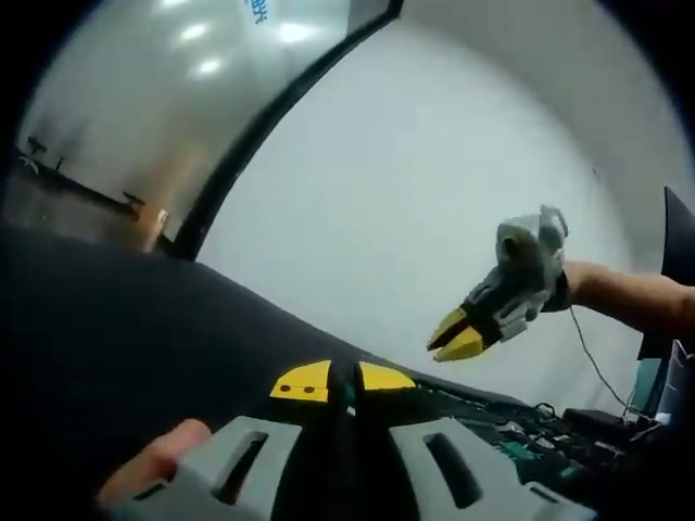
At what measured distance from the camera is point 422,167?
2.055 ft

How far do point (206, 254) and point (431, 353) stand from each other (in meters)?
0.688

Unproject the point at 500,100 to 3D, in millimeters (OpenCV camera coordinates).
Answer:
(693, -752, 712)

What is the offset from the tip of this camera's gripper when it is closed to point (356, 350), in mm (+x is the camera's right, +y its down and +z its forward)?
(13, 164, 400)

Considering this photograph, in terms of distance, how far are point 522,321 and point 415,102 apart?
0.774 metres

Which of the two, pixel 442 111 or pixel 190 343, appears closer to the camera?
pixel 190 343

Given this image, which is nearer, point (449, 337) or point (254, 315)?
point (449, 337)

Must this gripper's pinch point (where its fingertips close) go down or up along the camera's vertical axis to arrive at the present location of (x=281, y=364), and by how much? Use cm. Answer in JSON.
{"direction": "down", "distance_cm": 7.7}

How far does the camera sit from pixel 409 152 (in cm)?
62.5

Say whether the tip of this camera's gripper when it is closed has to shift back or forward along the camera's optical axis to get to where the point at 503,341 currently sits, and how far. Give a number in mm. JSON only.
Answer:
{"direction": "forward", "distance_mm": 65}

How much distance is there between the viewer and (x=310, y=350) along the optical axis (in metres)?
0.360

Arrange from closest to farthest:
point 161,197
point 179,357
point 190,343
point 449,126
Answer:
1. point 179,357
2. point 190,343
3. point 161,197
4. point 449,126

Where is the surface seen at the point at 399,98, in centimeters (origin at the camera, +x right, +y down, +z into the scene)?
(16.1, -56.1, 64.0)

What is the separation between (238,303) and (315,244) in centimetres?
24.9

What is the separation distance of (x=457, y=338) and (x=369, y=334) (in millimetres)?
395

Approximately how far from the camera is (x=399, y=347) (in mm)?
586

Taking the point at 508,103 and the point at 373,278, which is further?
the point at 508,103

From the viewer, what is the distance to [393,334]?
0.586m

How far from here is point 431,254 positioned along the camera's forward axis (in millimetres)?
611

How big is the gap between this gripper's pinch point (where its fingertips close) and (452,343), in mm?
137

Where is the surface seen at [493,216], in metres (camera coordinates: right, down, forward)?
(0.465, -0.146, 0.648)

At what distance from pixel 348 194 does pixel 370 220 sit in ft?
0.303

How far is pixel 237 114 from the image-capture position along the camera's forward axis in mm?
450

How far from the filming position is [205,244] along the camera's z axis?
0.539 meters

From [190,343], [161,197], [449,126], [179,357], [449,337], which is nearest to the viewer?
[179,357]

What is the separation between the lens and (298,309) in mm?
562

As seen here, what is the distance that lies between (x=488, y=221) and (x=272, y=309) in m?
0.680
